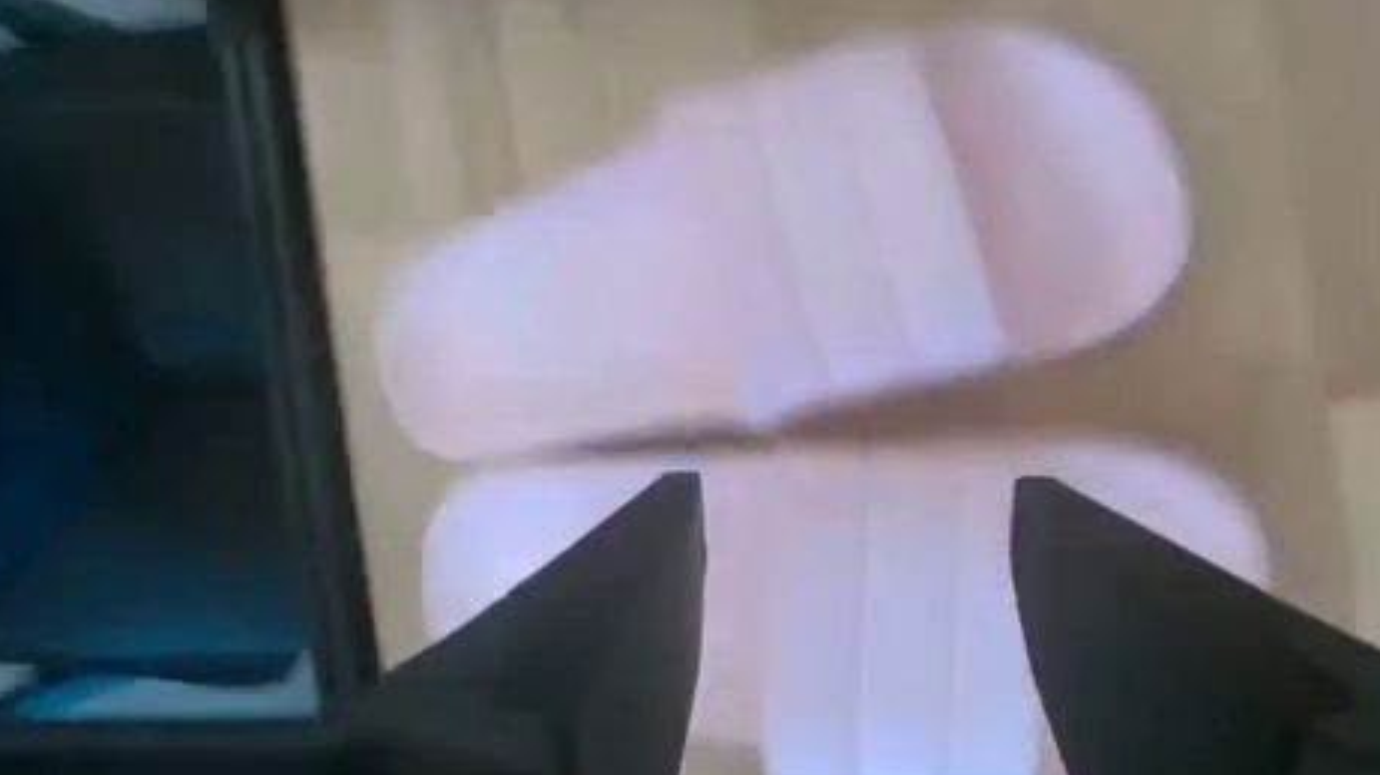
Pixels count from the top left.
real length of the pink slide at (884, 222): 28 cm
grip width for the pink slide at (884, 222): 11 cm
the pink slide at (884, 222) depth: 31 cm
